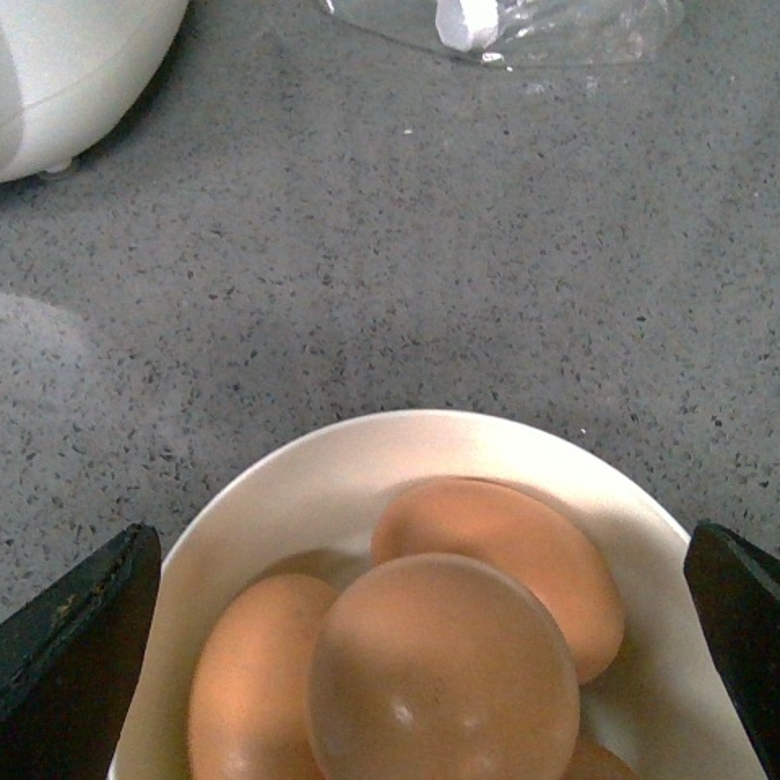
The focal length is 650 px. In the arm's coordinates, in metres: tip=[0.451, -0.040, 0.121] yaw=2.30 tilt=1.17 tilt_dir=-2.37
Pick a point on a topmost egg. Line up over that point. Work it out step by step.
Topmost egg: at (442, 673)
Spot straight below the gripper: (410, 550)
Offset right in the image ≈ 0.004 m
Offset up in the image ≈ -0.020 m
Image right, in the arm's axes = (cos(yaw), sin(yaw)) = (cos(2.30), sin(2.30)) = (-0.666, 0.746)
Image up, in the arm's axes = (-sin(yaw), cos(yaw)) = (-0.746, -0.666)
Move = offset right × image right + offset up × image up = 0.004 × (-0.666, 0.746) + (-0.020) × (-0.746, -0.666) = (0.012, 0.016) m
Target = tip + move = (0.451, -0.040) + (0.012, 0.016) = (0.463, -0.024) m
Length of the move = √(0.012² + 0.016²) = 0.02000 m
Lined up before moving (within 0.02 m)? 0.02000 ≥ 0.02, so no
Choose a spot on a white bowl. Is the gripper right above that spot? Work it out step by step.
White bowl: at (324, 473)
Spot straight below the gripper: (410, 550)
Offset right in the image ≈ -0.018 m
Offset up in the image ≈ 0.031 m
Image right, in the arm's axes = (cos(yaw), sin(yaw)) = (cos(2.30), sin(2.30)) = (-0.666, 0.746)
Image up, in the arm's axes = (-sin(yaw), cos(yaw)) = (-0.746, -0.666)
Move = offset right × image right + offset up × image up = -0.018 × (-0.666, 0.746) + 0.031 × (-0.746, -0.666) = (-0.011, -0.034) m
Target = tip + move = (0.451, -0.040) + (-0.011, -0.034) = (0.440, -0.074) m
Length of the move = √((-0.011)² + (-0.034)²) = 0.036 m
Lined up (within 0.02 m)? 0.036 ≥ 0.02, so no
